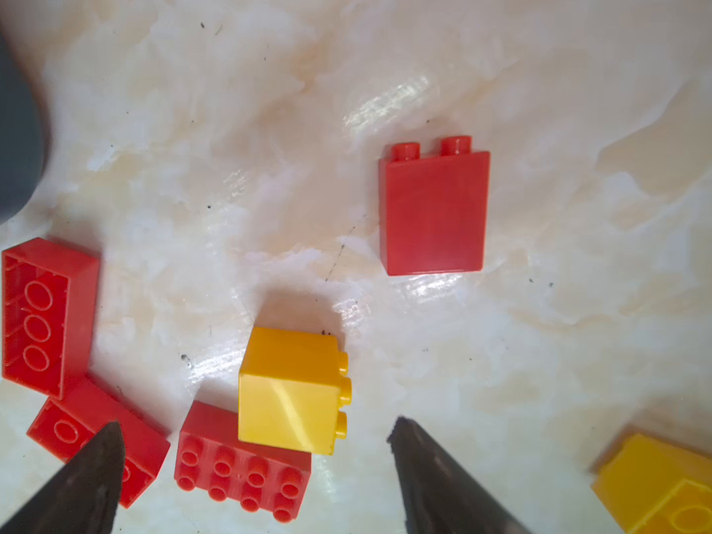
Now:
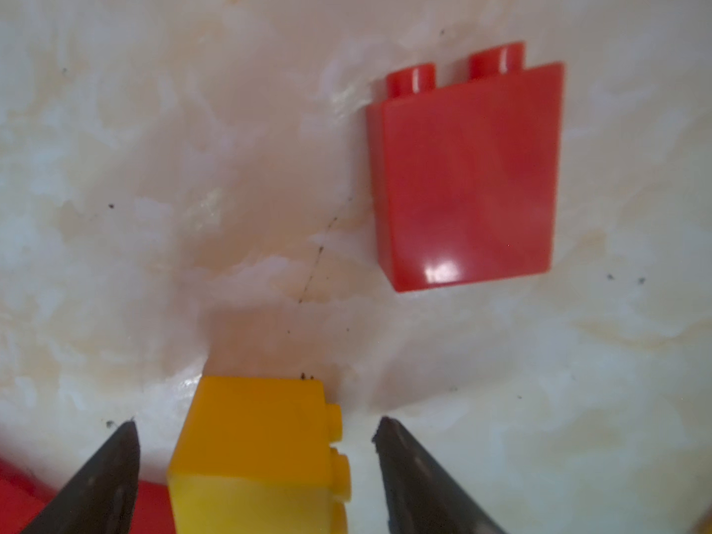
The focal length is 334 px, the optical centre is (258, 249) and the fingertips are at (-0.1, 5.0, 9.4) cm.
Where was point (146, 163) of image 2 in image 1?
[235, 182]
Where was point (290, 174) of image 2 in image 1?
[328, 197]
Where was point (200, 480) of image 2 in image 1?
[258, 379]
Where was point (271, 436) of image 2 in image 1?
[303, 360]
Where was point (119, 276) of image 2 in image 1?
[207, 253]
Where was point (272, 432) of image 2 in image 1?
[303, 359]
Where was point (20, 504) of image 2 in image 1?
[115, 407]
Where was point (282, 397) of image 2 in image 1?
[309, 342]
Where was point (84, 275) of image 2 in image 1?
[183, 250]
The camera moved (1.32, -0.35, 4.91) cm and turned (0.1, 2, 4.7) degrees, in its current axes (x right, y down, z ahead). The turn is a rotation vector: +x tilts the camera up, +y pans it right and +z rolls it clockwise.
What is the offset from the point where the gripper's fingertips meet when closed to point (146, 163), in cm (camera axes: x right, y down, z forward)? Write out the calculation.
Match in image 1: (235, 182)
Lens distortion: small
Corrected for the turn = (235, 182) rotated by (-0.1, -2, -4.7) degrees = (218, 185)
Parallax in x = 218 - 146 = 72 px
Pixels from centre = 218 - 258 = -40 px
Depth = (focal length * move right - pixels from centre * move ahead) / parallax = (334 * 1.32 - (-40) * 4.91) / 72 = (440.88 - (-196.4)) / 72 = 637.28 / 72 = 8.9 cm
Right of the camera ~ -3.0 cm
Down from the camera ~ -2.1 cm
Offset = (right, down, depth) - fingertips = (-3.0, -2.1, 8.9) - (-0.1, 5.0, 9.4) = (-2.9, -7.1, -0.5) cm
Between the fingers? no
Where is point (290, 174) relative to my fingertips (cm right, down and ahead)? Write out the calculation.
Match in image 1: (328, 197)
Lens distortion: small
Corrected for the turn = (328, 197) rotated by (-0.1, -2, -4.7) degrees = (311, 193)
Parallax in x = 311 - 290 = 21 px
Pixels from centre = 311 - 258 = 53 px
Depth = (focal length * move right - pixels from centre * move ahead) / parallax = (334 * 1.32 - 53 * 4.91) / 21 = (440.88 - 260.23) / 21 = 180.65 / 21 = 8.6 cm
Right of the camera = (x - centre x) * depth / focal length = (290 - 258) * 8.6 / 334 = 0.8 cm
Down from the camera = (y - centre y) * depth / focal length = (174 - 249) * 8.6 / 334 = -1.9 cm
Offset = (right, down, depth) - fingertips = (0.8, -1.9, 8.6) - (-0.1, 5.0, 9.4) = (0.9, -6.9, -0.8) cm
Between the fingers? no
